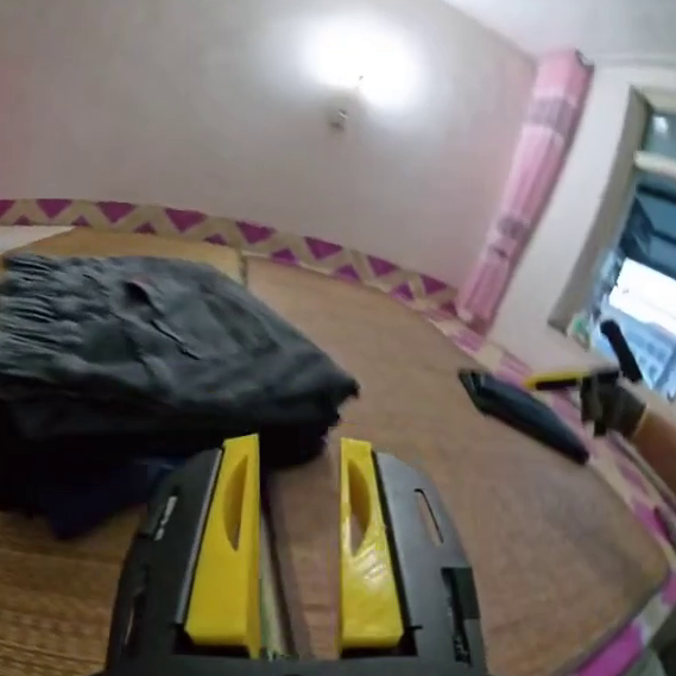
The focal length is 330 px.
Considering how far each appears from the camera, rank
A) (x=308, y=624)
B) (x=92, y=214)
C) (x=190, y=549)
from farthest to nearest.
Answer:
(x=92, y=214), (x=308, y=624), (x=190, y=549)

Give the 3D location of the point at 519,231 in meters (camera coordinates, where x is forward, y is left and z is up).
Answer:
(1.804, -1.038, 0.667)

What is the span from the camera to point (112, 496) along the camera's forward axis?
184 mm

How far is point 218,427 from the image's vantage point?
0.258 metres

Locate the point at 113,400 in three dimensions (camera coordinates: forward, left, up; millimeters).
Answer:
(189, 149, -34)

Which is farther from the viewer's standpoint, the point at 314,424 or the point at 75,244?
the point at 75,244

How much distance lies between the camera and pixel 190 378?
25.1 cm

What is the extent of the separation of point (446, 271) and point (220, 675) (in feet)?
7.320

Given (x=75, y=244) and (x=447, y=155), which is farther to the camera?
(x=447, y=155)

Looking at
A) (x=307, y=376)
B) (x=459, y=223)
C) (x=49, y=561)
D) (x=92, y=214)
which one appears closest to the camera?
(x=49, y=561)

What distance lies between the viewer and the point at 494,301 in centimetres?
191.8

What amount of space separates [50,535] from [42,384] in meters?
0.111

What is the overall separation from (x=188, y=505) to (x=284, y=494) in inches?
10.48

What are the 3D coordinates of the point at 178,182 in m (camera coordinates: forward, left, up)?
(1.520, 0.754, 0.822)

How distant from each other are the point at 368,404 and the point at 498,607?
0.390 m

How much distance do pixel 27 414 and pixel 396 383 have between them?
65.7cm

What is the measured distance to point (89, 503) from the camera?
0.169 meters

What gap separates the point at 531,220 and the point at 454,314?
0.787m

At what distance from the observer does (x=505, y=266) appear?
1.867 metres

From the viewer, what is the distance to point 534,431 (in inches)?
28.32

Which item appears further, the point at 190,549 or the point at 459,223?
the point at 459,223

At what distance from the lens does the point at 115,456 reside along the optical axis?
192 mm

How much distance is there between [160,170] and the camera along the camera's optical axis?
1.471m
